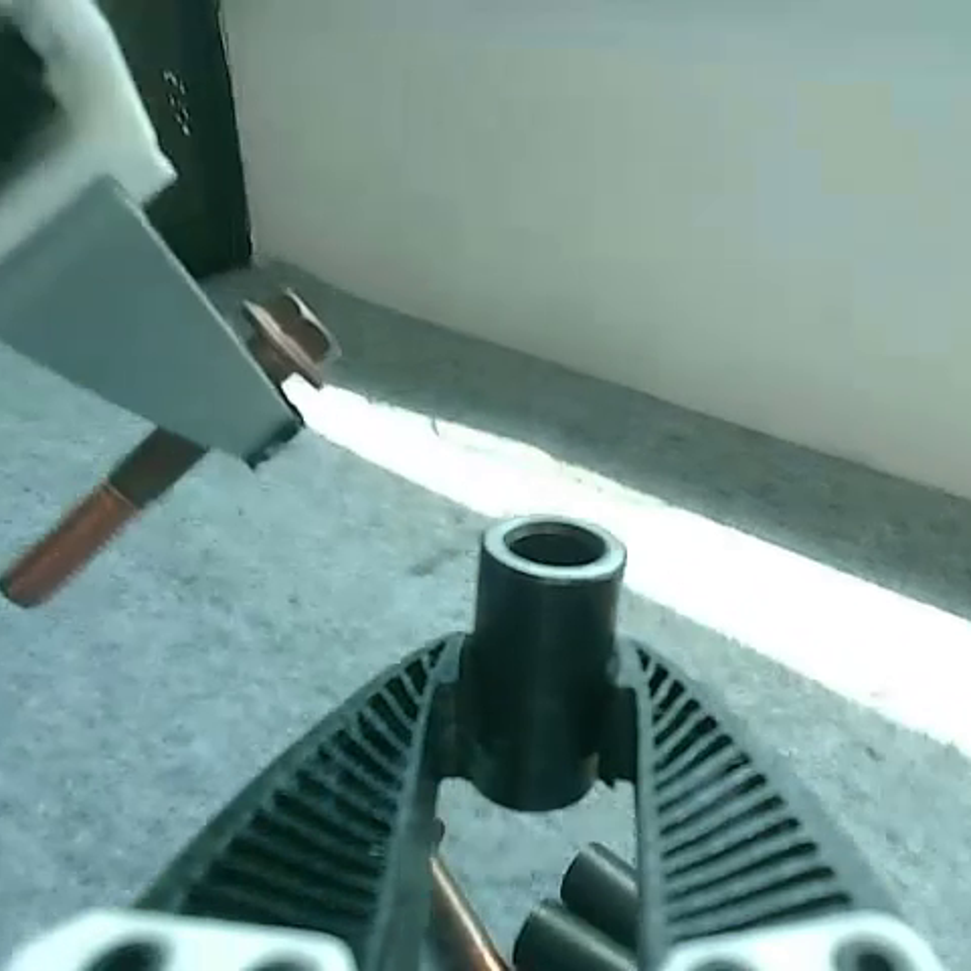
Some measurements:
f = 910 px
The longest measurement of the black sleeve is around 4 centimeters.
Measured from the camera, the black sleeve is 11 centimeters away.
